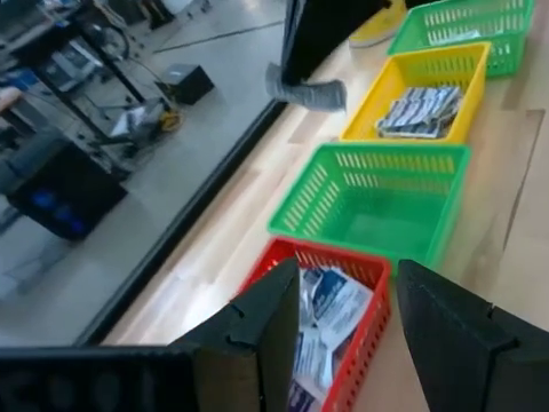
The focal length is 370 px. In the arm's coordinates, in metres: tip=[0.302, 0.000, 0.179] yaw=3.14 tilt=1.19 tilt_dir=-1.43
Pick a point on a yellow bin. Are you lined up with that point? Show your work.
Yellow bin: at (451, 66)
Going straight down, the gripper lands: below the image
Offset right in the image ~ 0.104 m
Offset up in the image ~ 0.338 m
Image right, in the arm's axes = (cos(yaw), sin(yaw)) = (cos(3.14), sin(3.14)) = (-1.000, 0.002)
Image up, in the arm's axes = (-sin(yaw), cos(yaw)) = (-0.002, -1.000)
Move = offset right * image right + offset up * image up = 0.104 * (-1.000, 0.002) + 0.338 * (-0.002, -1.000) = (-0.105, -0.338) m
New position = tip + move = (0.302, 0.000) + (-0.105, -0.338) = (0.197, -0.338) m
Distance to move = sqrt((-0.105)**2 + (-0.338)**2) = 0.354 m
Lined up (within 0.02 m)? 0.354 >= 0.02, so no
